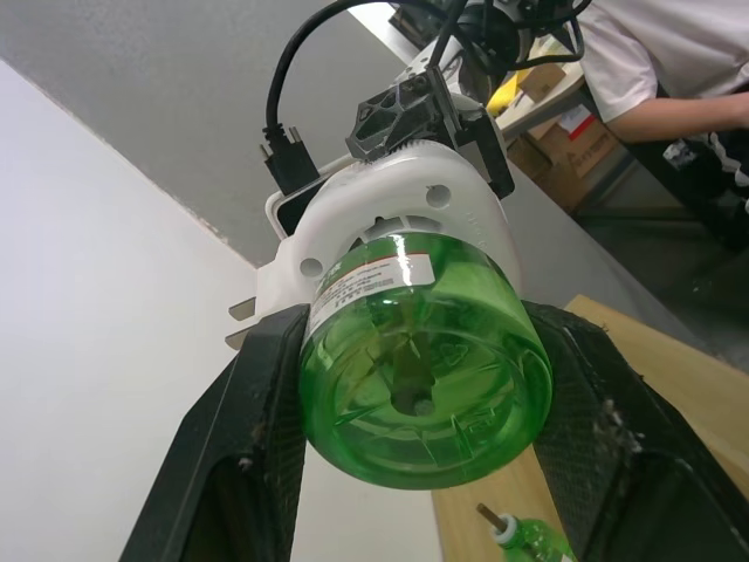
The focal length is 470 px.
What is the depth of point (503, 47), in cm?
27.9
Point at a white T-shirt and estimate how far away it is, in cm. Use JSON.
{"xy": [687, 46], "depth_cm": 83.9}
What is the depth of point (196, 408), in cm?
6.6
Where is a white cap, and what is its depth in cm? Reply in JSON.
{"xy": [503, 537], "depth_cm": 30.5}
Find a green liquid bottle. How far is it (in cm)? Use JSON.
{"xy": [425, 383], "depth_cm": 7.6}
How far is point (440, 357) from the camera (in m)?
0.07
